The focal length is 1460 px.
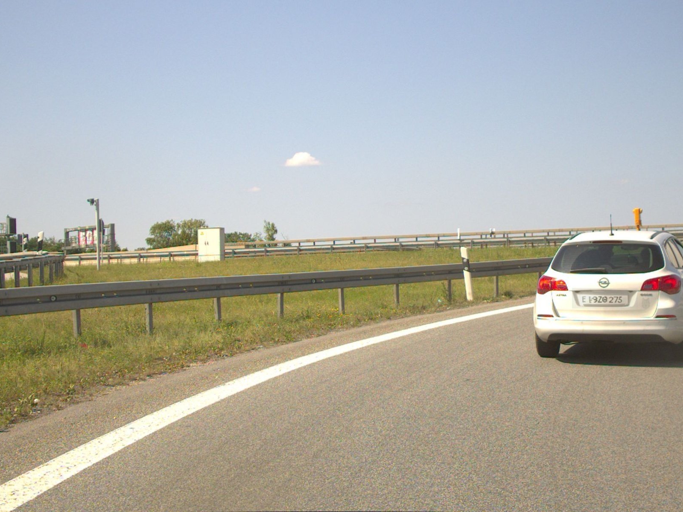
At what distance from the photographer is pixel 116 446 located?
10.4 m

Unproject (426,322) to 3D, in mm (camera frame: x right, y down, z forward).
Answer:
(1336, 1047, 23041)

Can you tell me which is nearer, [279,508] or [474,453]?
[279,508]

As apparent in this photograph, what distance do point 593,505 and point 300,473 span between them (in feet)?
6.39

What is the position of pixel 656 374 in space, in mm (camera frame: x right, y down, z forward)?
(3387, 1265, 15766)

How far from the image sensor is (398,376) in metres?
15.3

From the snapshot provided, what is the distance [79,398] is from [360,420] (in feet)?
8.79

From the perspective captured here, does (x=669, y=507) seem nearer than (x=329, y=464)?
Yes

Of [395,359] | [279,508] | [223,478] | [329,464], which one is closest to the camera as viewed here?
[279,508]

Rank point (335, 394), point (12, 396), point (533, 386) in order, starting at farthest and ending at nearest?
1. point (533, 386)
2. point (335, 394)
3. point (12, 396)

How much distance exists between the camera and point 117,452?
10.1 m

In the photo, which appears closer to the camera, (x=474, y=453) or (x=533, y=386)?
(x=474, y=453)

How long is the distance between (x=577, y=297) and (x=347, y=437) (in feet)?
17.9

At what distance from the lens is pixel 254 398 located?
43.8ft

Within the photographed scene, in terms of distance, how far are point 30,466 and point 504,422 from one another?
4.16m

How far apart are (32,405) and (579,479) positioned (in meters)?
4.98

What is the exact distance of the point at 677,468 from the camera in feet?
32.4

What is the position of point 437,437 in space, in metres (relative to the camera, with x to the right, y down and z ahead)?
(0.73, 1.37, 11.12)

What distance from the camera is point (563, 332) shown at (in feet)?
51.6

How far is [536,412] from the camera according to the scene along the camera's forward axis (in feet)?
41.6

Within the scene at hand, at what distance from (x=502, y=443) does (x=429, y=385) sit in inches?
144

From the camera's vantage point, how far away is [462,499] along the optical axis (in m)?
8.52

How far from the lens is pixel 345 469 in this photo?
31.3 feet
